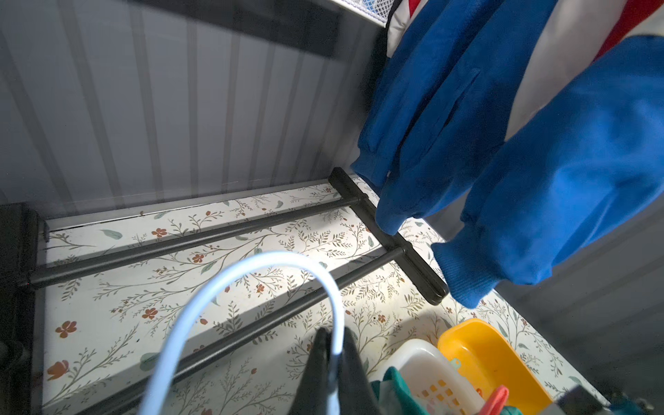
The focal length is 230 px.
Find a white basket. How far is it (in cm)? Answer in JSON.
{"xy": [434, 381], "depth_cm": 27.6}
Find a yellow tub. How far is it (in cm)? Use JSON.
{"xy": [492, 366], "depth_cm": 40.1}
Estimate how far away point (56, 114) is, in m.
0.28
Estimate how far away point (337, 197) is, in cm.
60.9
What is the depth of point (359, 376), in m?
0.07
